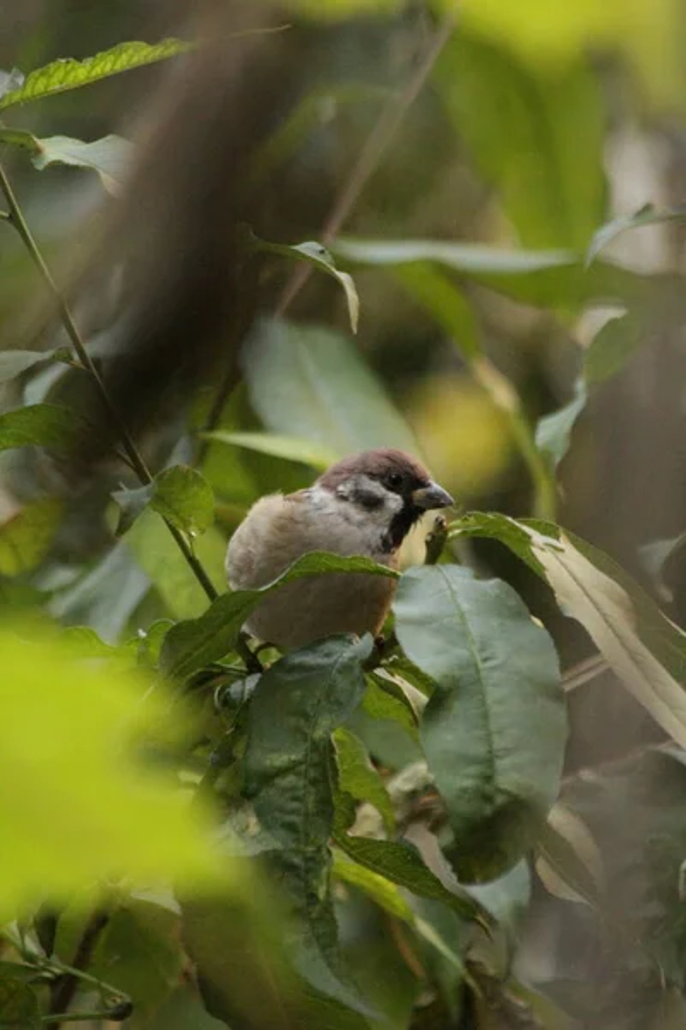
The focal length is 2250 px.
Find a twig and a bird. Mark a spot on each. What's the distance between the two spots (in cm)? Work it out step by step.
Twig: pixel (369, 158), depth ≈ 67.0 cm
Bird: pixel (335, 527), depth ≈ 61.2 cm
Difference across the image ≈ 11.0 cm
Depth difference = 67.0 - 61.2 = 5.8 cm
Distance = sqrt(difference across the image^2 + depth difference^2) = sqrt(11.0^2 + 5.8^2) = 12.4 cm
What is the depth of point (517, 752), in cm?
40.4
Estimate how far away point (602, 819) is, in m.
0.509
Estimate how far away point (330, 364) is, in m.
0.664
